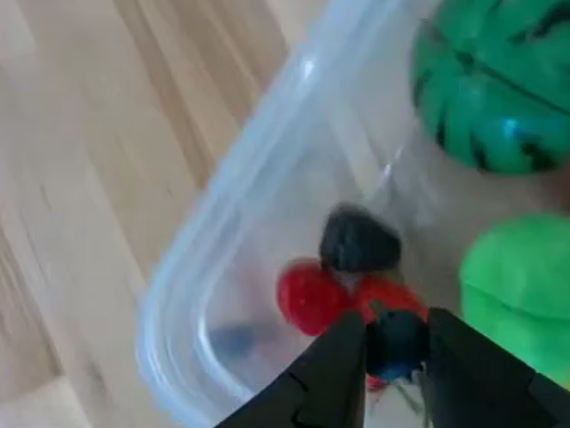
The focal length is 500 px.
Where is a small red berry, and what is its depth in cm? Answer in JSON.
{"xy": [315, 300], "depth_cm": 16.8}
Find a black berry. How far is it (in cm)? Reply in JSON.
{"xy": [359, 242], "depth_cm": 16.5}
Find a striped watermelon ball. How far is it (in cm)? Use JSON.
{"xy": [529, 38], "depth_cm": 11.8}
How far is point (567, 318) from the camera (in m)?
0.127
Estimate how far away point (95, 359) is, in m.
0.189
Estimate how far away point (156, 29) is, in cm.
18.7
